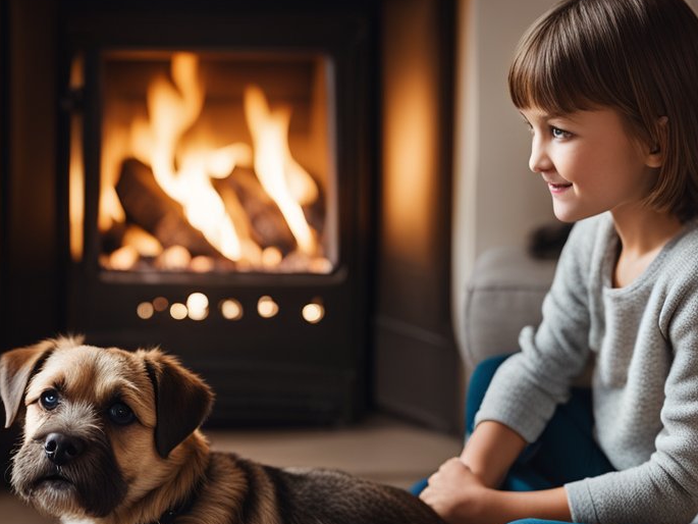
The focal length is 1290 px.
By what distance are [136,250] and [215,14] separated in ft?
1.91

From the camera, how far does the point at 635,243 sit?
6.28 ft

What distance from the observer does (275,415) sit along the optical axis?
3112 mm

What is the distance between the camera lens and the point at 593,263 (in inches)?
77.2

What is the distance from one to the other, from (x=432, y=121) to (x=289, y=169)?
37cm

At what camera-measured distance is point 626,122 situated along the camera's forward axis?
179cm

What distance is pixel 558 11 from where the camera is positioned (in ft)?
5.99

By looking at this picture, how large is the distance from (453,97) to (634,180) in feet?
3.86

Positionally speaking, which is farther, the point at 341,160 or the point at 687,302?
the point at 341,160

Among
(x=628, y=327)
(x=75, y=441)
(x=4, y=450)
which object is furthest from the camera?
(x=4, y=450)

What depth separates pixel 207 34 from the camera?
296 cm

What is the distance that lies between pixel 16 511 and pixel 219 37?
115 centimetres

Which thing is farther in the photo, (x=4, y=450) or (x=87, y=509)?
(x=4, y=450)

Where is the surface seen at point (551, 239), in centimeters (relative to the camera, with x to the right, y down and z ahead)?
(40, -4, 259)

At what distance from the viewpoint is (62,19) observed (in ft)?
9.73

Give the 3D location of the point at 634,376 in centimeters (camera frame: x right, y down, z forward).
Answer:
(41, 16, 187)

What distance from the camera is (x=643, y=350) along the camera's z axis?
1846mm

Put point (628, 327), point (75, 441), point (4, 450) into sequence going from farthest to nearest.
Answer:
point (4, 450) → point (628, 327) → point (75, 441)

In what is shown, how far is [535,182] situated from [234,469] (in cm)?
115

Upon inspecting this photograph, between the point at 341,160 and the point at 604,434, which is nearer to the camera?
the point at 604,434

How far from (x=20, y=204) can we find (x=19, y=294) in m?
0.21

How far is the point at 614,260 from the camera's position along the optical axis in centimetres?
196

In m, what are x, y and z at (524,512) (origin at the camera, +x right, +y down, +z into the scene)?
(0.25, 0.36, 1.85)
